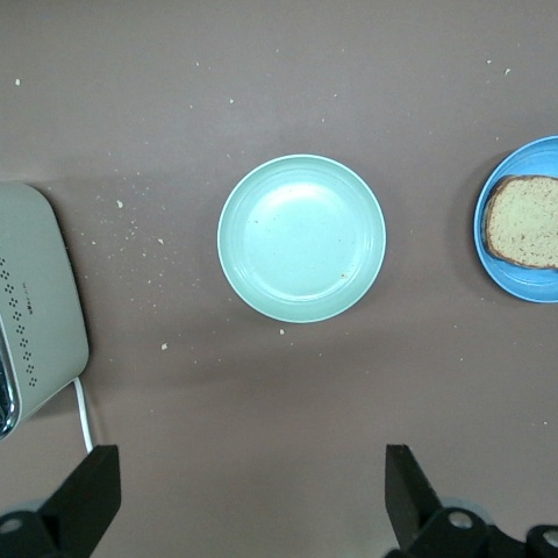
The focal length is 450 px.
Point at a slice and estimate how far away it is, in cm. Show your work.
Pixel: (543, 220)
Edges: (537, 267), (553, 178)
Apparent size = sqrt((553 - 537)^2 + (267 - 178)^2) = 90 px
Real size ≈ 10.5 cm
Distance from the camera = focal length * real size / apparent size = 450 * 10.5 / 90 = 52.5 cm
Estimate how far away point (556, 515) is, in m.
0.62
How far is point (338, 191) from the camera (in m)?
0.53
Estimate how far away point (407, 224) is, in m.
0.55
